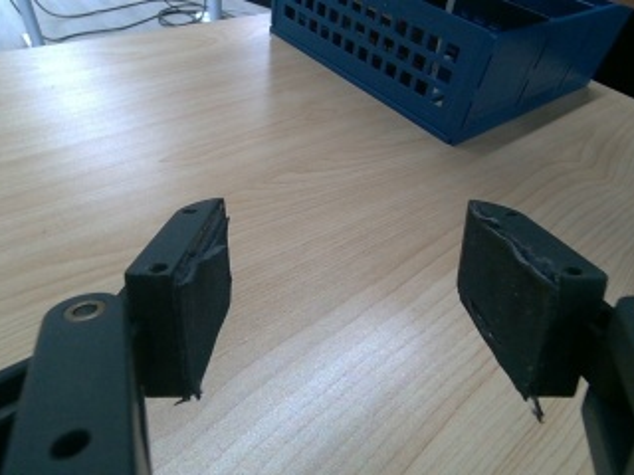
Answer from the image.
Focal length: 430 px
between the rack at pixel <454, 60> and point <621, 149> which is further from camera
Point <621, 149>
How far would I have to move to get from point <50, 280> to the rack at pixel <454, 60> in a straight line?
30.6 cm
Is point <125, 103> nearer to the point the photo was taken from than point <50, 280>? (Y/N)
N
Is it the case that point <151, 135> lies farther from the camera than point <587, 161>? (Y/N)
N
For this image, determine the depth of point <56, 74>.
35.4 cm
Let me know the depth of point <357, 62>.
39.3 cm
